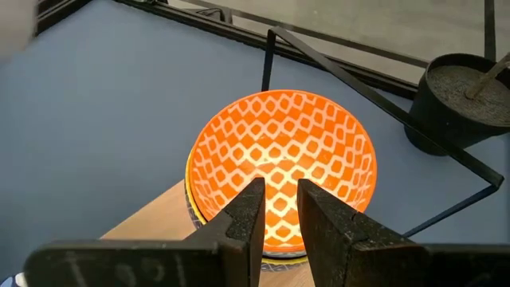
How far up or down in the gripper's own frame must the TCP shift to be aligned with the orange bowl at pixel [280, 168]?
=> Down 3.3 centimetres.
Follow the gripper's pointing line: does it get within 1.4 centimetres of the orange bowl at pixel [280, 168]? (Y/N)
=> N.
